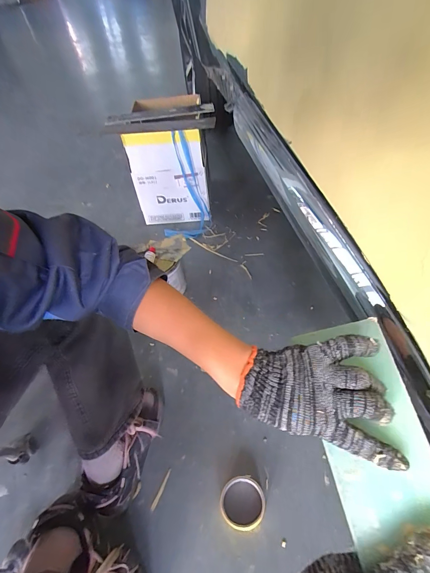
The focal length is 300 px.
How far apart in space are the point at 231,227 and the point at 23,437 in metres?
0.925

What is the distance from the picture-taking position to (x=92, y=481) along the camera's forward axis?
0.566 m

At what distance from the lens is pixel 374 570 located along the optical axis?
0.840 feet

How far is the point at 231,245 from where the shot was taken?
1132 millimetres

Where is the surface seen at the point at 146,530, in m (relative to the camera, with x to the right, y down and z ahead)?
(-0.136, 0.482, 0.592)

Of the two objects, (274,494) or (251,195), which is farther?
(251,195)

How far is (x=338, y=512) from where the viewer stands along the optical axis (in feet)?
1.886

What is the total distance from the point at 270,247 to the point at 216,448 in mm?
672

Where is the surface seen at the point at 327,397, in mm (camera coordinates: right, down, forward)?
(107, 107, 287)

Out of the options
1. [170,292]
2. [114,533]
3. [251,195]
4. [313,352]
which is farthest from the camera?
[251,195]

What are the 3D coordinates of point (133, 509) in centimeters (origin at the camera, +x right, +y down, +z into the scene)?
(-16.8, 45.8, 61.8)

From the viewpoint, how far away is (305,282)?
95.3 centimetres

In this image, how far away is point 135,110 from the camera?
3.888ft

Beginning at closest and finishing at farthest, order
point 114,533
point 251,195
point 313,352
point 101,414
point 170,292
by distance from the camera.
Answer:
1. point 313,352
2. point 170,292
3. point 101,414
4. point 114,533
5. point 251,195

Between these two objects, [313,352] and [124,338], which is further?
[124,338]

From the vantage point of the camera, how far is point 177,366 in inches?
32.59

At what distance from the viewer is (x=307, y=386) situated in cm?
29.3

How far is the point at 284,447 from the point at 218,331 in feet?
1.563

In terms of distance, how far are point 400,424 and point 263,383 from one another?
140 mm

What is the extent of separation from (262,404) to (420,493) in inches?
6.27

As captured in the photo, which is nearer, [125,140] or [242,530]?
[242,530]

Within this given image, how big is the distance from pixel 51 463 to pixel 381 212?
3.542ft

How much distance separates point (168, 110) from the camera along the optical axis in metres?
1.127
